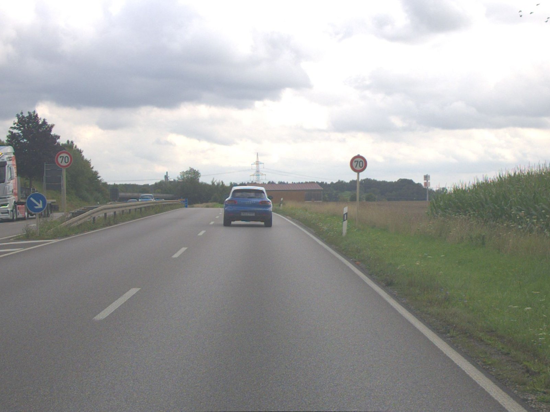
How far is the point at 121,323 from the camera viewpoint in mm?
12990

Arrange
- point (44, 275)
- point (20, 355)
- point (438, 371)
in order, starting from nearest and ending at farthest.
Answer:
point (438, 371) < point (20, 355) < point (44, 275)

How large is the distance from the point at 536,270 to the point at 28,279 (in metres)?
9.01

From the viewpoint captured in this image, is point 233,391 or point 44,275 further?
point 44,275

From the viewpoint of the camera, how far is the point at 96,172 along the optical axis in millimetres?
41109

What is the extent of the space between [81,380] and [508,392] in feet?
10.9

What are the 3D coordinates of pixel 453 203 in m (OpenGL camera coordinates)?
(6.42, 0.11, -42.22)

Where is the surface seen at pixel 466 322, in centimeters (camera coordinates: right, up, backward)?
(220, -133, -1351)

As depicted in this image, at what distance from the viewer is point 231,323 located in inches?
523

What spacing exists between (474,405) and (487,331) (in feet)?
14.7

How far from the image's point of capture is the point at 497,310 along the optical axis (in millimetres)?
14354

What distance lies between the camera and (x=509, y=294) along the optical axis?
52.5 feet

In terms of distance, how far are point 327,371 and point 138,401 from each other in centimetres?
201

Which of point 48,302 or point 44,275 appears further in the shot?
point 44,275

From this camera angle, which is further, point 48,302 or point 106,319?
point 48,302

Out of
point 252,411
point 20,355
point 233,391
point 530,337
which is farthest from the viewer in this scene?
point 530,337

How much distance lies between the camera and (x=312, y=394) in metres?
8.79

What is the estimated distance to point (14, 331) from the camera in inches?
488

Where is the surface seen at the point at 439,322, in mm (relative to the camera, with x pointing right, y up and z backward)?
(1940, -1361, -13859)

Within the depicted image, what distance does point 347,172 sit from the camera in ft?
136

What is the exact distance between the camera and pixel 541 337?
11.8 metres

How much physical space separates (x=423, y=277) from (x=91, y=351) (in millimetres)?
8918

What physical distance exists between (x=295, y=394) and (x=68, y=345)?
347cm
